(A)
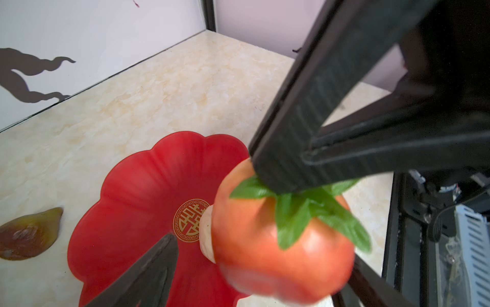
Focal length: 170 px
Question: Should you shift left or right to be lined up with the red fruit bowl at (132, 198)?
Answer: Left.

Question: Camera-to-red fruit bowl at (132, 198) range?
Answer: 0.256 meters.

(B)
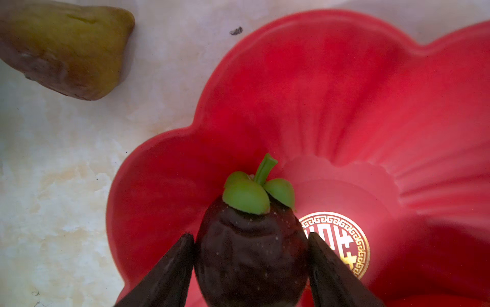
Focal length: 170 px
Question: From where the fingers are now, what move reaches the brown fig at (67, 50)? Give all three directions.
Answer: 0.090 meters left; 0.090 meters up; 0.034 meters forward.

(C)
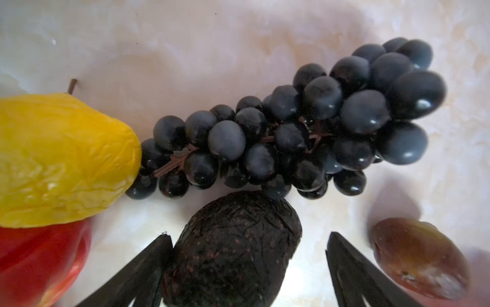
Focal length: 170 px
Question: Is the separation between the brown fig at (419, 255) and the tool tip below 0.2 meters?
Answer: Yes.

